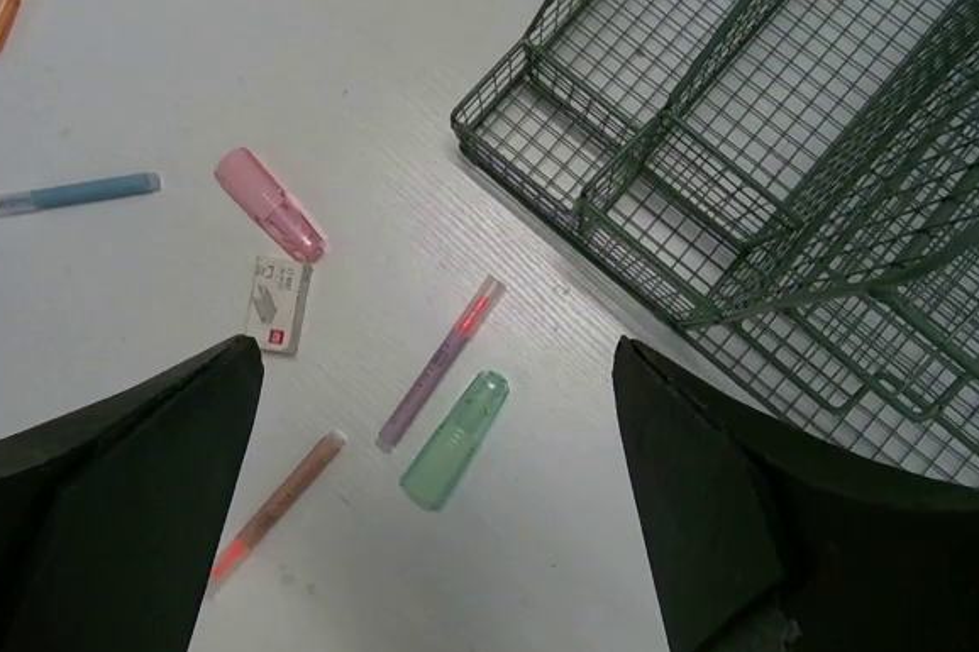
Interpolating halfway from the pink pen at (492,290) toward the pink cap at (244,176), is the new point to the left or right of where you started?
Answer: Left
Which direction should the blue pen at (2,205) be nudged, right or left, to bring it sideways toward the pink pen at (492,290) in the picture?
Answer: Right
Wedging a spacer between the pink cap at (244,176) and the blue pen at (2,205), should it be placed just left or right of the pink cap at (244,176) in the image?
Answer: Left
